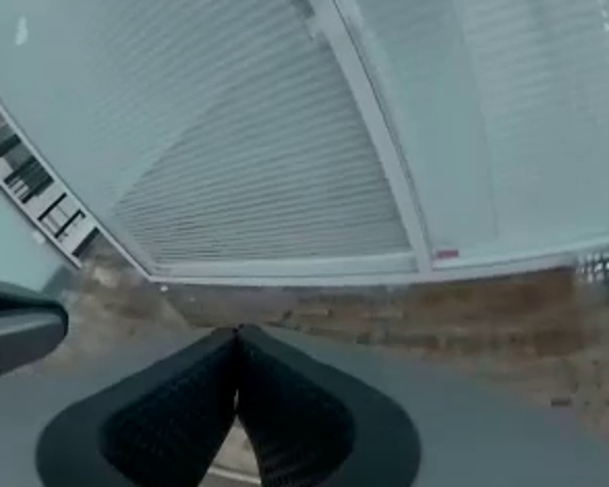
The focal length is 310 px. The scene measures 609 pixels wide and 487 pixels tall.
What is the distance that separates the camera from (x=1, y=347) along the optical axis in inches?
4.64

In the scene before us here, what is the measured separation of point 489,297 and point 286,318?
1.716 feet

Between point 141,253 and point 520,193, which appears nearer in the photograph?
point 520,193

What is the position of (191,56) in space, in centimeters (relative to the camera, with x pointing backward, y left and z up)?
(-48.9, 20.5, 34.6)

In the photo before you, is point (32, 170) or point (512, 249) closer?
point (512, 249)

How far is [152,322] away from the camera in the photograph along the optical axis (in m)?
1.135

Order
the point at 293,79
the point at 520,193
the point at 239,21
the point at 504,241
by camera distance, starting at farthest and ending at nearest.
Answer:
1. the point at 504,241
2. the point at 520,193
3. the point at 293,79
4. the point at 239,21

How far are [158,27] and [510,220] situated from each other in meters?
0.805

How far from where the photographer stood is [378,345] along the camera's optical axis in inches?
29.82

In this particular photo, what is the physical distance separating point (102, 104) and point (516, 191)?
3.120ft

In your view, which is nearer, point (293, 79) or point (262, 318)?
point (293, 79)

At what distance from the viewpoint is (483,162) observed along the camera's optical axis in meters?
0.534

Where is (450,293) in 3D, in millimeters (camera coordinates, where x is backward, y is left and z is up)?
(-760, -352, -127)

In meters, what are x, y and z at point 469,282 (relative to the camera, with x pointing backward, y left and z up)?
(-0.754, -0.398, -0.104)

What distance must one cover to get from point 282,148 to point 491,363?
2.015 feet

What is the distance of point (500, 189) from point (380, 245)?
0.305 metres

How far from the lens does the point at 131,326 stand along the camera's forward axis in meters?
1.162

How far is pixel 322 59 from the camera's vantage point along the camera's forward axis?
45.3 cm

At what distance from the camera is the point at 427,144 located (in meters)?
0.531

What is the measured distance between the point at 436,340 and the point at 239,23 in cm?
75.4

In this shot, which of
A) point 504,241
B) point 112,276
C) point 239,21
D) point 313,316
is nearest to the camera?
point 239,21

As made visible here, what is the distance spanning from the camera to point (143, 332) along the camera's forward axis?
1114 mm

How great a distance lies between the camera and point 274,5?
1.293 feet
